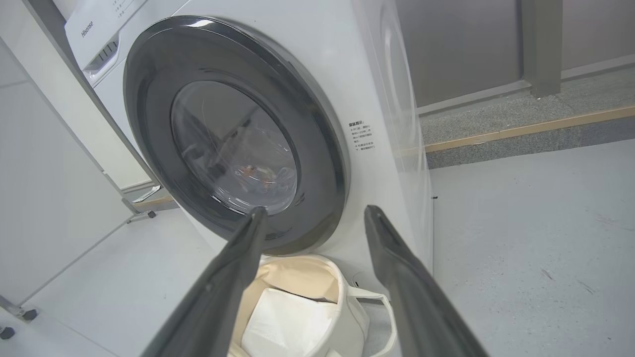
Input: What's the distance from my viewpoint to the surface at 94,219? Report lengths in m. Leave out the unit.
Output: 1.81
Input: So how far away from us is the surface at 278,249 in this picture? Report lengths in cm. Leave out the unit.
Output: 55
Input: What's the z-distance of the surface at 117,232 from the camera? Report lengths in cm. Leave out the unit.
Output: 208
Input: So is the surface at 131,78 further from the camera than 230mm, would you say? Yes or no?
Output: yes
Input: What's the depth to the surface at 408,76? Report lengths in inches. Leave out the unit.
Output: 24
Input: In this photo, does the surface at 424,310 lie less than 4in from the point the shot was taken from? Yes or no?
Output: yes
